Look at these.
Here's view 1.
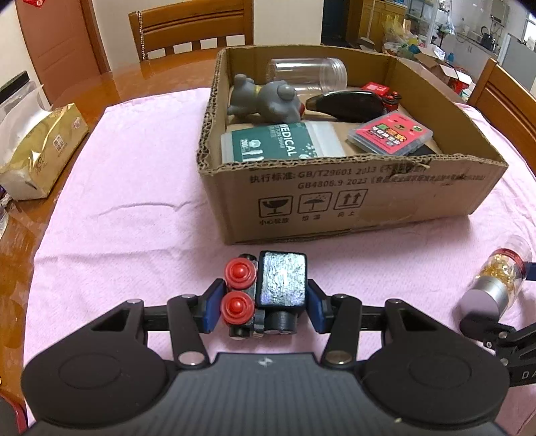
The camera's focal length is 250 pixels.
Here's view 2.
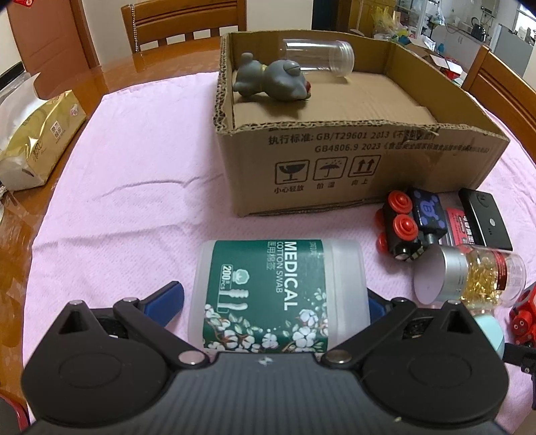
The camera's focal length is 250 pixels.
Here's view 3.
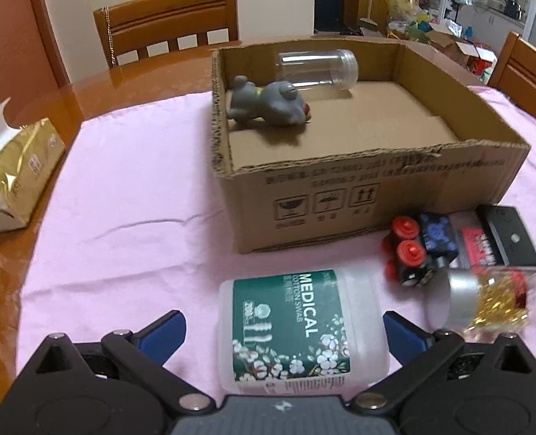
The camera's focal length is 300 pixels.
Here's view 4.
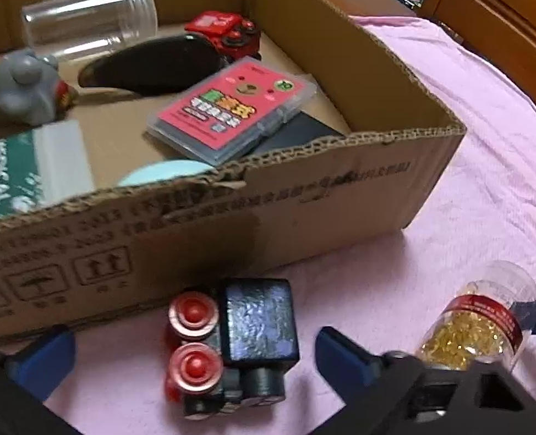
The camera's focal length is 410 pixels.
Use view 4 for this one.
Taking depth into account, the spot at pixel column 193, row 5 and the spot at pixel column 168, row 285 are 0.26 m apart.
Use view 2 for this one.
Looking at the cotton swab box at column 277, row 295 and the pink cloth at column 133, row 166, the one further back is the pink cloth.
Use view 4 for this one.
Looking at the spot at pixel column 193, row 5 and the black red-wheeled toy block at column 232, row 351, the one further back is the spot at pixel column 193, row 5.
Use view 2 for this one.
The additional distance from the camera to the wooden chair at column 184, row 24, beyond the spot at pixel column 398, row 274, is 0.39 m.
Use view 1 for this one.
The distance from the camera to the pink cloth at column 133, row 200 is 0.21 m.
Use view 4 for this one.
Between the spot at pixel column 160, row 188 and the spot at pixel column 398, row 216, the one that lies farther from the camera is the spot at pixel column 398, row 216.
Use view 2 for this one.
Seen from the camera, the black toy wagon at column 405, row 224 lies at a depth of 0.14 m.
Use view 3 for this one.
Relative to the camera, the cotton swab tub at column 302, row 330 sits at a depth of 0.12 m.
